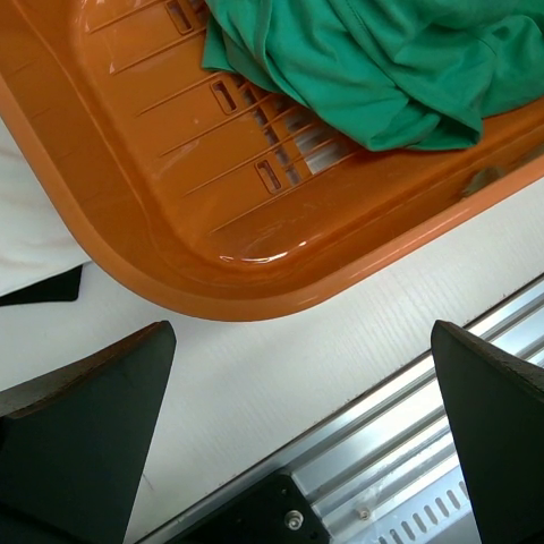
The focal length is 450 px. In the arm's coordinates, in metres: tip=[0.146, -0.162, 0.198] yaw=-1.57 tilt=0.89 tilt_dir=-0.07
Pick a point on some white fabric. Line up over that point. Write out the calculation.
White fabric: at (5, 238)
Where the gripper would land: (296, 322)
Gap right in the picture: about -0.184 m
Gap up in the picture: about 0.045 m
Picture right, in the arm's axes = (cos(yaw), sin(yaw)) = (cos(-1.57), sin(-1.57)) = (0.001, -1.000)
Picture up, in the arm's axes = (-sin(yaw), cos(yaw)) = (1.000, 0.001)
Move = gap right * picture right + gap up * picture up = -0.184 * (0.001, -1.000) + 0.045 * (1.000, 0.001) = (0.045, 0.184) m
Target = tip + move = (0.146, -0.162) + (0.045, 0.184) = (0.191, 0.022) m
Distance to move = sqrt(0.045^2 + 0.184^2) = 0.189 m
Already lined up (within 0.02 m)? 0.189 >= 0.02, so no
